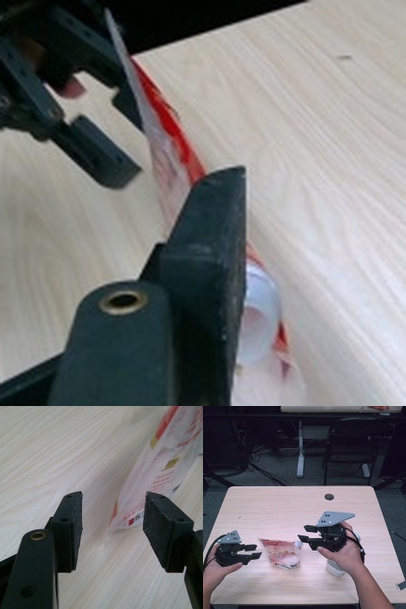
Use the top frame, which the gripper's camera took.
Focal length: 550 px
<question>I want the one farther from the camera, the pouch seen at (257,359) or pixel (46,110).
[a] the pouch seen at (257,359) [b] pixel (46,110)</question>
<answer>b</answer>
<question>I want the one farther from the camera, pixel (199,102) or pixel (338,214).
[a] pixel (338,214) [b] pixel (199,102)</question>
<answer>b</answer>
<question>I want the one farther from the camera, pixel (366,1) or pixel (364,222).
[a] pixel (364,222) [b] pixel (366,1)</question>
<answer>b</answer>
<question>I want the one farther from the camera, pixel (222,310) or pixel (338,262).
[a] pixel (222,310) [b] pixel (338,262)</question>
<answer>b</answer>
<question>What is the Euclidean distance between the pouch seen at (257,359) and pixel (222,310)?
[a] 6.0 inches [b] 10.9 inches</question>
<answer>a</answer>
